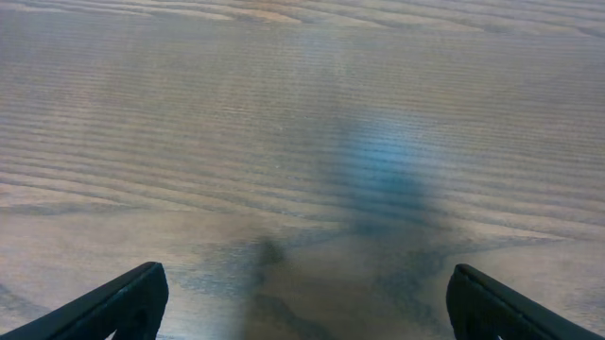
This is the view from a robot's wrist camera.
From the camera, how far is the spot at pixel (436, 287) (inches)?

6.6 inches

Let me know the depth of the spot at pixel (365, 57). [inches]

9.8 inches

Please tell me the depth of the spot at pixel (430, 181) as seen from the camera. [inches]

7.7 inches

